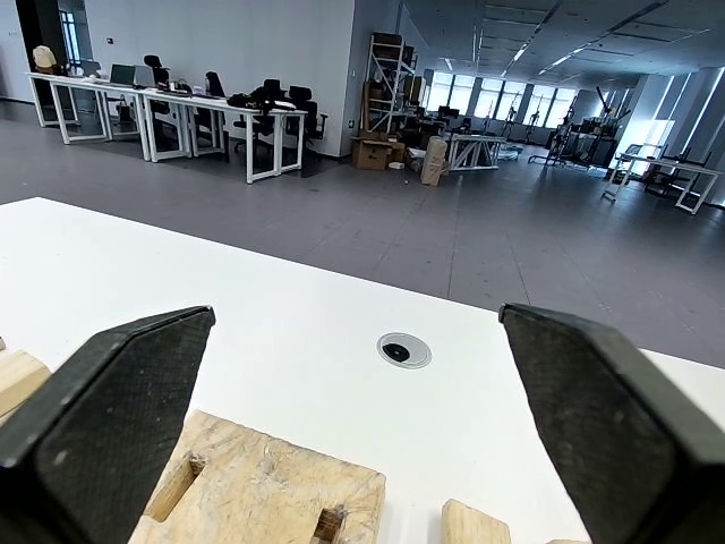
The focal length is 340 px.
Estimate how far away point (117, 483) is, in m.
0.060
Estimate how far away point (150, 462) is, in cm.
6.9
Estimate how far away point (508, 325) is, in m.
0.094
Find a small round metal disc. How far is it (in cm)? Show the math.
Location: (403, 350)
Opposite edges: (378, 351), (431, 351)
Size in pixels = 431 - 378 = 53 px
True size ~ 5.7 cm
Depth = focal length * true size / size in pixels = 340 * 5.7 / 53 = 36.6 cm
